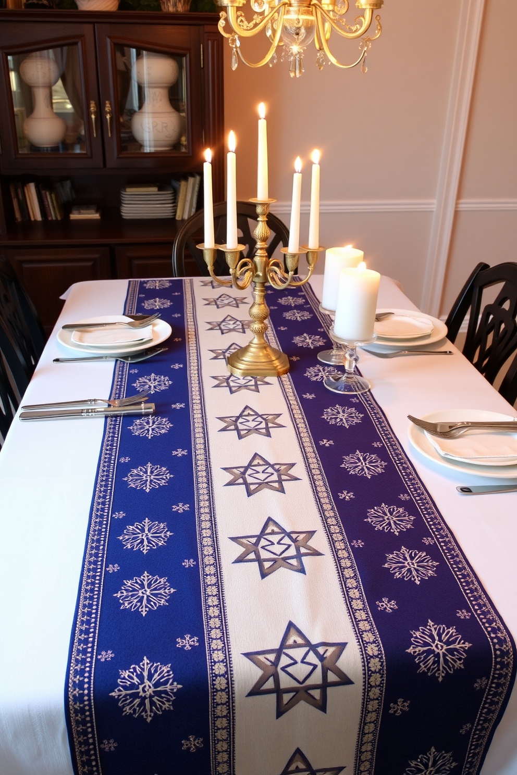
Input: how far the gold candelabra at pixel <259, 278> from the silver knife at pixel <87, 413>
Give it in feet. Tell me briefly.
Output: Somewhere around 1.4 ft.
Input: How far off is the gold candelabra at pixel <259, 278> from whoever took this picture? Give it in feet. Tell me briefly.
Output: 6.6 ft or so.
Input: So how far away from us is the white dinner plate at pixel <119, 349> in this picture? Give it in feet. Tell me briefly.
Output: Estimated at 6.9 ft.
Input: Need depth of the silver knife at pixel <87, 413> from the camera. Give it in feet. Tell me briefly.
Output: 6.2 ft or so.
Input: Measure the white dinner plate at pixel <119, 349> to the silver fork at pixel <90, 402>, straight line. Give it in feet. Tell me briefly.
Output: Approximately 0.8 ft.
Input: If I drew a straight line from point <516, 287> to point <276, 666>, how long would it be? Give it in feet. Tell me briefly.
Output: About 3.8 ft apart.
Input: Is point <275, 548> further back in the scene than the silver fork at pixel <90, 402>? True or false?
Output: false
